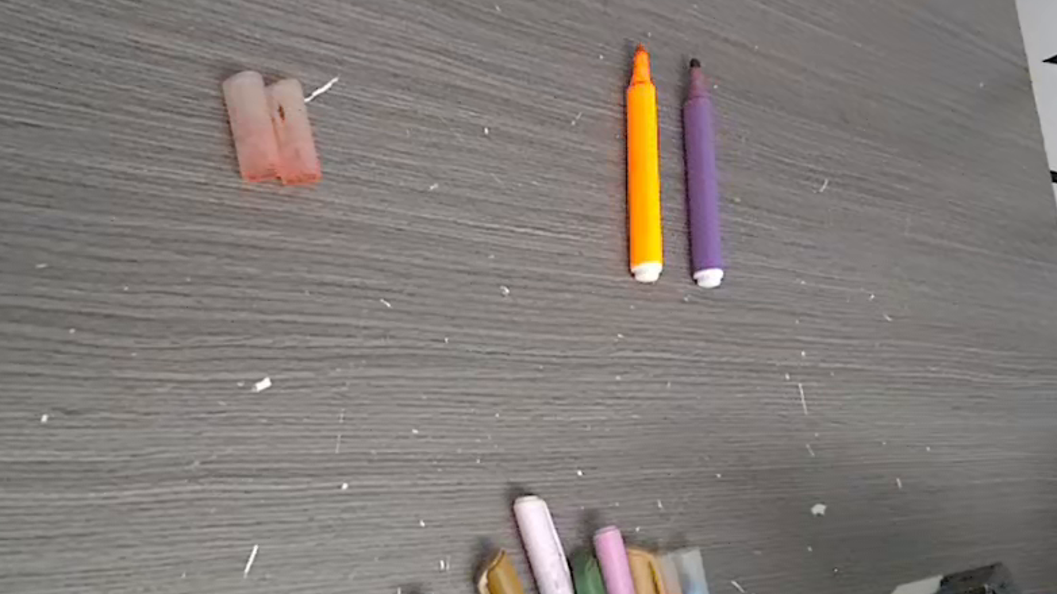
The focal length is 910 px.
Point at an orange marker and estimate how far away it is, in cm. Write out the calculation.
Position in the image: (640, 88)
Edge pixels: (639, 46), (646, 282)
Size in the image = sqrt((646 - 639)^2 + (282 - 46)^2) = 236 px
Physical size ≈ 12.2 cm
Depth = focal length * physical size / size in the image = 910 * 12.2 / 236 = 47.0 cm
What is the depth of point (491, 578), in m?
0.357
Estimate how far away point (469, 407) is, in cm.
38.2
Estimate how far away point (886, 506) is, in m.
0.533
